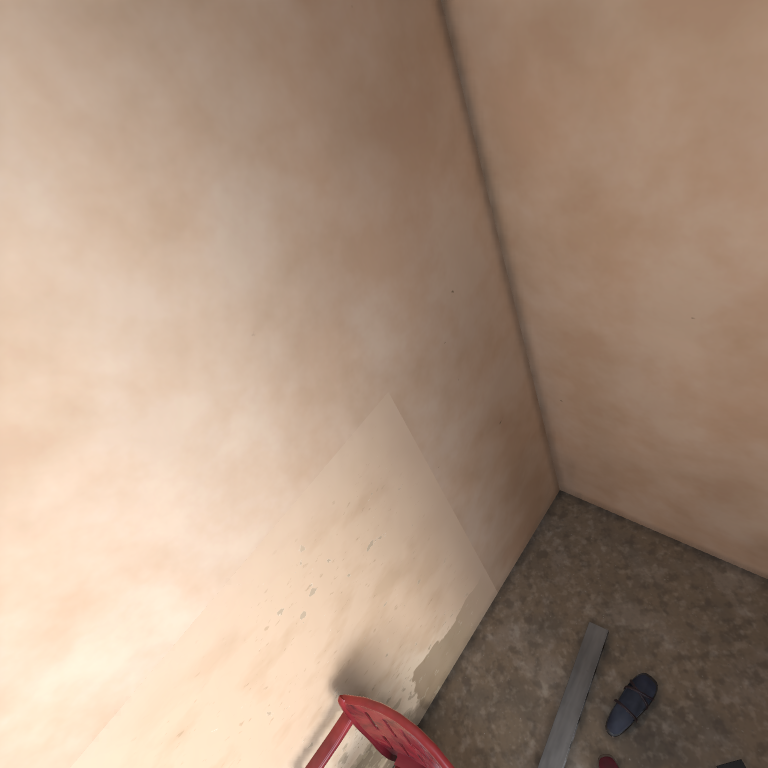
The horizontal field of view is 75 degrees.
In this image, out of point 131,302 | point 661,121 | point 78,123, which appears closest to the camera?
point 78,123

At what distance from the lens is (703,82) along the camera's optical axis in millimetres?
844

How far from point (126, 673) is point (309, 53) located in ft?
3.759

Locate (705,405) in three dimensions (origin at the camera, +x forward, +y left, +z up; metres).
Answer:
(1.367, -0.882, -0.059)

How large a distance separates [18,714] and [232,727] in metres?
0.506

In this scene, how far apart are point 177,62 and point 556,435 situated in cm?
172.3

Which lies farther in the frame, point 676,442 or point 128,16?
point 676,442

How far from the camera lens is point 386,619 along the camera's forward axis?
1510 millimetres

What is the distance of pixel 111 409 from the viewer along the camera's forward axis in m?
0.768

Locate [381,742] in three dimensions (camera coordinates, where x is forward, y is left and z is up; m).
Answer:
(1.456, 0.007, -1.048)

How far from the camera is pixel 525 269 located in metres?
1.418

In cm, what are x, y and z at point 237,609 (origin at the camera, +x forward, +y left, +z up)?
(106.5, 31.3, -48.2)

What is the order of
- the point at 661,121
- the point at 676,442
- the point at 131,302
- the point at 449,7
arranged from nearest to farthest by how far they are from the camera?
the point at 131,302, the point at 661,121, the point at 449,7, the point at 676,442

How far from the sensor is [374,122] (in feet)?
3.216

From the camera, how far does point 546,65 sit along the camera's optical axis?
981mm

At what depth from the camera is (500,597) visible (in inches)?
81.59

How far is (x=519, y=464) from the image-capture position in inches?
74.82

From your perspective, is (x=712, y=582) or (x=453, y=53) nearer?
(x=453, y=53)

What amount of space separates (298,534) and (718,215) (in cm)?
110.2

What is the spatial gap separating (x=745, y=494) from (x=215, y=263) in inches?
64.81

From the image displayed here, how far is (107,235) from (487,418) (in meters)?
1.219

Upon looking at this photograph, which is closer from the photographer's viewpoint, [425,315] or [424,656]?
[425,315]

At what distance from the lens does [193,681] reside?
1031mm
